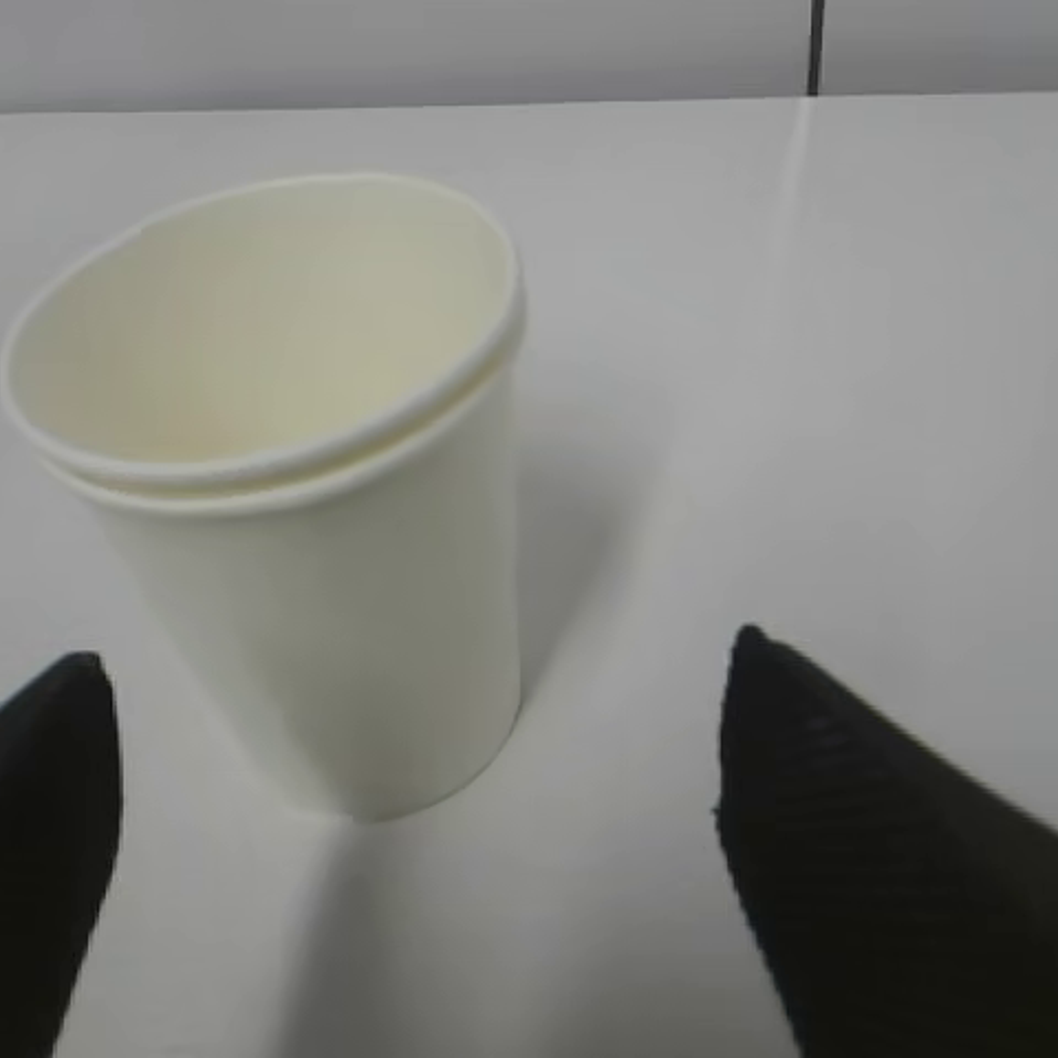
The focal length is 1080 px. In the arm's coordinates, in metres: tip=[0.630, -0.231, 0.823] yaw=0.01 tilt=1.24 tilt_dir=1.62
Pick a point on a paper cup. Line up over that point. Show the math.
Paper cup: at (296, 497)
Where the gripper would land: (471, 962)
Gap right in the picture ≈ -0.013 m
Gap up in the picture ≈ 0.022 m
Picture right, in the arm's axes = (cos(yaw), sin(yaw)) = (cos(0.01), sin(0.01)) = (1.000, 0.010)
Picture up, in the arm's axes = (-sin(yaw), cos(yaw)) = (-0.010, 1.000)
Move = gap right × picture right + gap up × picture up = -0.013 × (1.000, 0.010) + 0.022 × (-0.010, 1.000) = (-0.013, 0.022) m
Goal = tip + move = (0.630, -0.231) + (-0.013, 0.022) = (0.617, -0.209) m
Distance to move = √((-0.013)² + 0.022²) = 0.026 m
Lined up already (within 0.02 m)? 0.026 ≥ 0.02, so no
